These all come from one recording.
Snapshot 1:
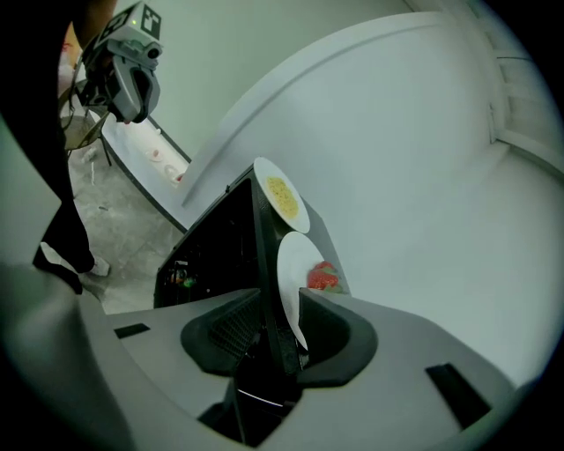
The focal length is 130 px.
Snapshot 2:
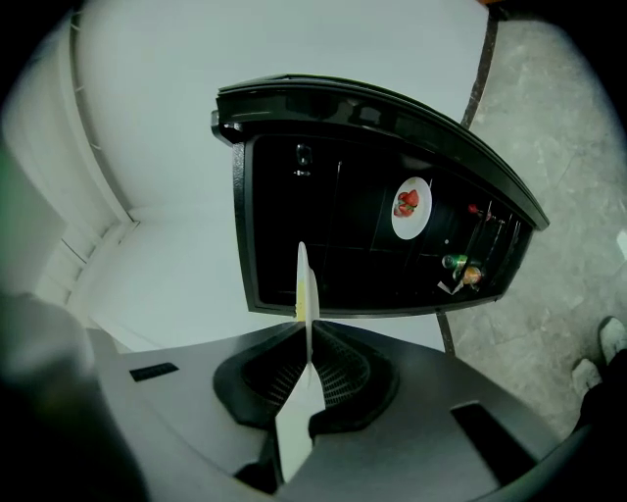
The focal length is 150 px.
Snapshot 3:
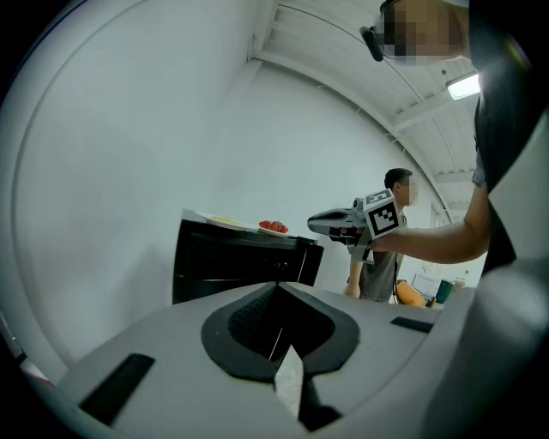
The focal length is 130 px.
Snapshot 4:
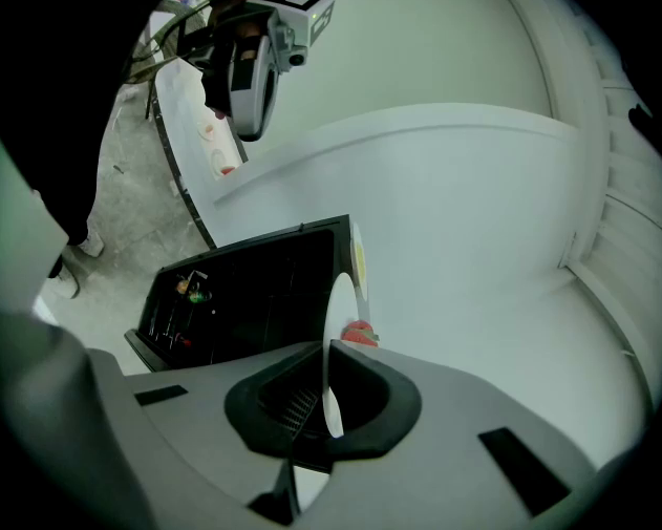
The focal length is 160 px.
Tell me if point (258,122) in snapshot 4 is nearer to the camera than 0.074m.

No.

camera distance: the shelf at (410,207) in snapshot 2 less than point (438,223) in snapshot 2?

Yes.

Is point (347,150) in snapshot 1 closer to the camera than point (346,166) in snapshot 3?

Yes.

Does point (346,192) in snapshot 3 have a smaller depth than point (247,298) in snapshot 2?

No.

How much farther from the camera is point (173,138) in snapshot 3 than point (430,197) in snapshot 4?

0.108m.

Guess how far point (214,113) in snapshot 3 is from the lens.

0.853m.

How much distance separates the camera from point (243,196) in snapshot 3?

0.981m.

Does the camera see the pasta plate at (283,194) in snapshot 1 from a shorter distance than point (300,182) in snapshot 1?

Yes.

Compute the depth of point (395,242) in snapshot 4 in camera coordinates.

0.756m.

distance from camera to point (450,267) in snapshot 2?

0.454m.

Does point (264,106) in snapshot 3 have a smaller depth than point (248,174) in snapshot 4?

No.

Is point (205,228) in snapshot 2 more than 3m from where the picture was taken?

No.

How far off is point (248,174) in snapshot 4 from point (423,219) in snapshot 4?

0.865m.

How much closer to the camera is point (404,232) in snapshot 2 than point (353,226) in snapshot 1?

0.461m.

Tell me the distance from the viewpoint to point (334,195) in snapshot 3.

1.182m.

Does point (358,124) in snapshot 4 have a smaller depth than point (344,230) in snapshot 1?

Yes.

